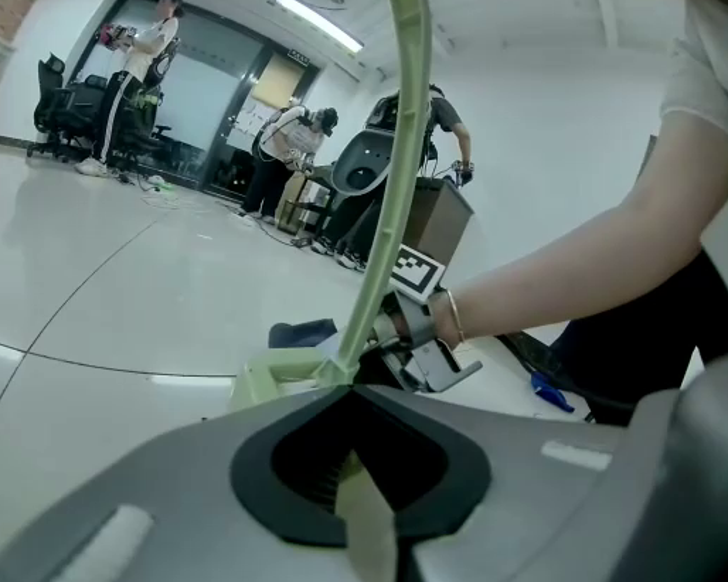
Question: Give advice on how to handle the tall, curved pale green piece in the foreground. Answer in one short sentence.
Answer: Grip it firmly around its narrow width and avoid bending it.

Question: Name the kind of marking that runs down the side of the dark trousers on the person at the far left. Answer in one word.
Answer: Stripe

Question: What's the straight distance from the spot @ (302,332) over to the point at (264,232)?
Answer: about 1.25 m

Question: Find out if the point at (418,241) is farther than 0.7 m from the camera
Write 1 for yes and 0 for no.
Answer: 1

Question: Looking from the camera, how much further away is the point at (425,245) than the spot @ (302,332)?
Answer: about 1.08 m

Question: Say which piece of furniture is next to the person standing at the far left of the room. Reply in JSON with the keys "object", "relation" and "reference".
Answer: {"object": "black office chair", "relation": "next to", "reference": "person standing at the far left"}

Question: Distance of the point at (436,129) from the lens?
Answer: about 1.78 m

